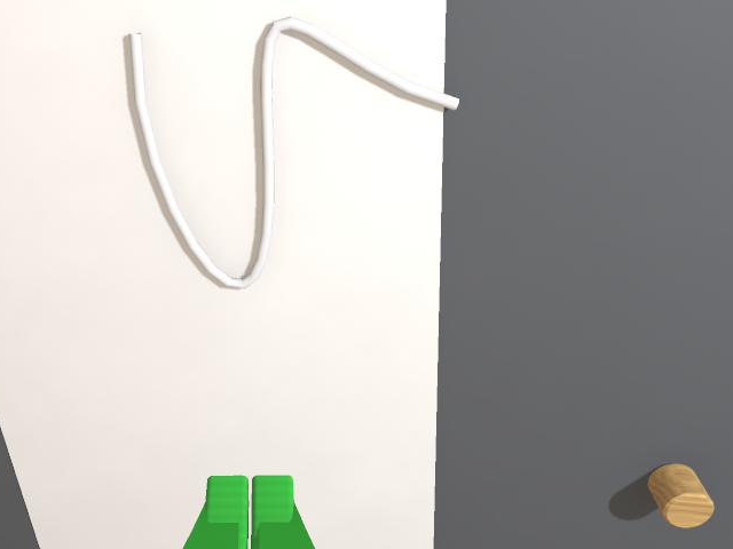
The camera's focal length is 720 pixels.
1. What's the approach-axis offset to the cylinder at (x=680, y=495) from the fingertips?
15.8 cm
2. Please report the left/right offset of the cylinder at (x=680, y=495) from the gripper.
21.2 cm right
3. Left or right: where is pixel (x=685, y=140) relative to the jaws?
Right
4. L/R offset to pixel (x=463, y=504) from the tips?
11.5 cm right
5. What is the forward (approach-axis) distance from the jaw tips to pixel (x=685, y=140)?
18.4 cm
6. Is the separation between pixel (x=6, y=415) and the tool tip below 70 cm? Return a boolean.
True
